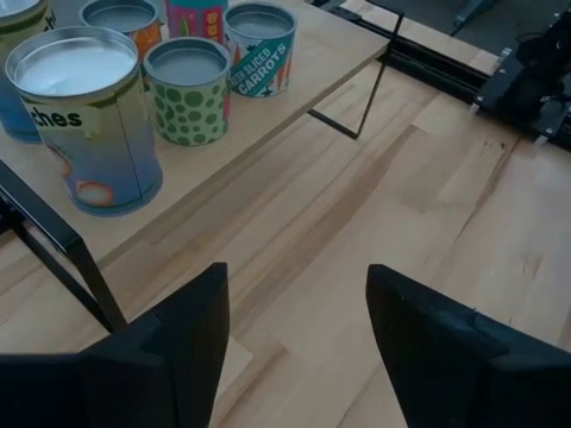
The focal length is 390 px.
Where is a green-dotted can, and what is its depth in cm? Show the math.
Location: (188, 63)
Edges: (187, 37), (187, 145)
Apparent size = 145 - 37 = 108 px
True size ~ 8.2 cm
Depth = focal length * true size / apparent size = 390 * 8.2 / 108 = 29.6 cm
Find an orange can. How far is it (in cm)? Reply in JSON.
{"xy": [127, 17], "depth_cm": 32.1}
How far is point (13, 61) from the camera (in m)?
0.202
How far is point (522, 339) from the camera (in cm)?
6.5
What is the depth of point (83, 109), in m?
0.196
